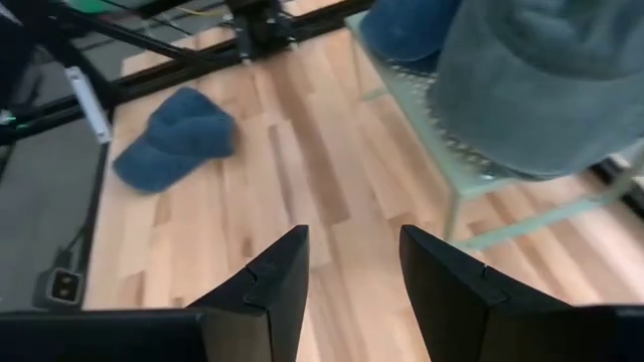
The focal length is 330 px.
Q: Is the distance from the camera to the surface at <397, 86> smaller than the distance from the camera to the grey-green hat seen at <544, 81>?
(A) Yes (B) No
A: B
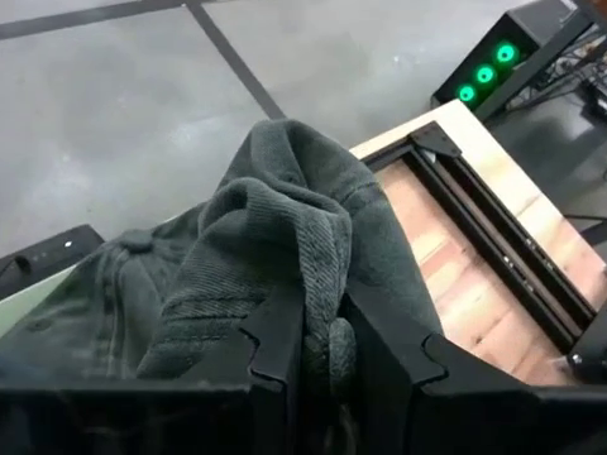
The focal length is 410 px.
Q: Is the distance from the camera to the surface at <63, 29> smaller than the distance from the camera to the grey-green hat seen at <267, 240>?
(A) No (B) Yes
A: A
